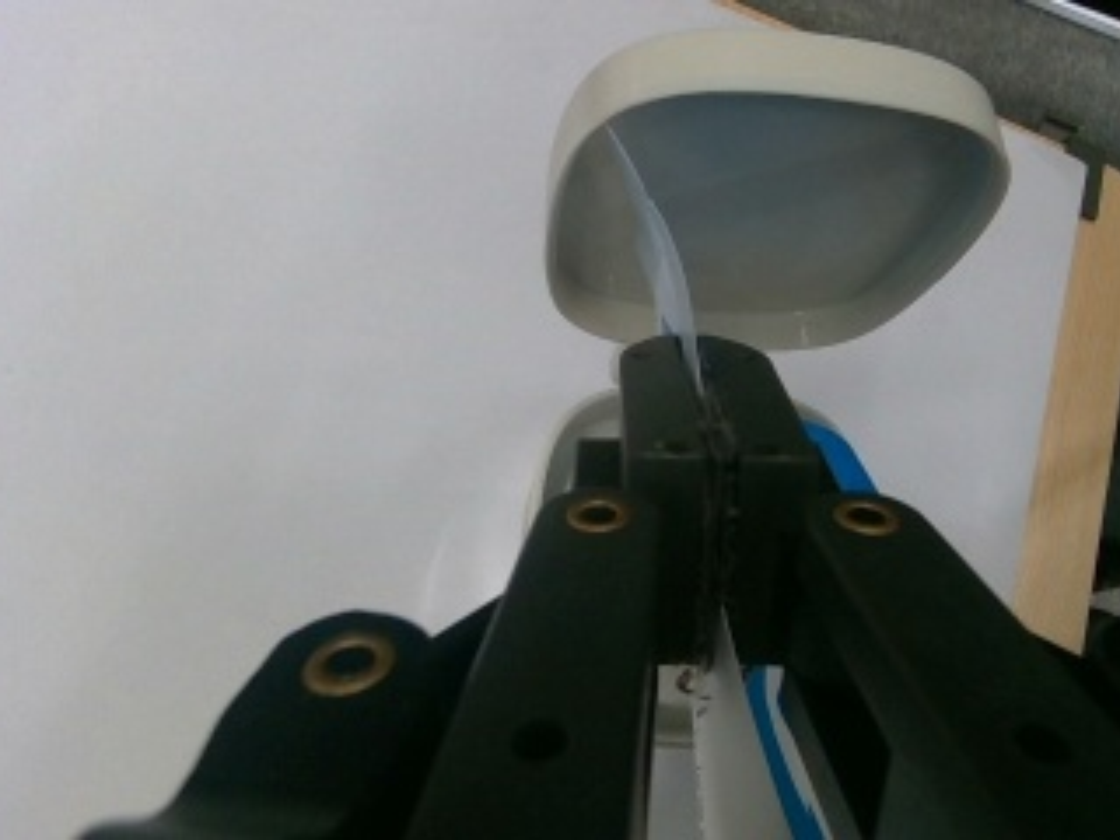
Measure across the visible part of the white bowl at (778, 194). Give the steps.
Physical size: about 7.3 cm
Edge pixels: (552, 175), (999, 206)
Apparent size = sqrt((999 - 552)^2 + (206 - 175)^2) = 448 px
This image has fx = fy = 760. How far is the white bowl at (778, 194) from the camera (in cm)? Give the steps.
Distance from the camera = focal length * physical size / apparent size = 760 * 7.3 / 448 = 12.4 cm
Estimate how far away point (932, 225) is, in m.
0.138
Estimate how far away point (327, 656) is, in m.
0.063
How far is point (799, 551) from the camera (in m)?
0.082
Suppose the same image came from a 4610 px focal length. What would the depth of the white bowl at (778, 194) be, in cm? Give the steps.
Distance from the camera = focal length * physical size / apparent size = 4610 * 7.3 / 448 = 75.1 cm
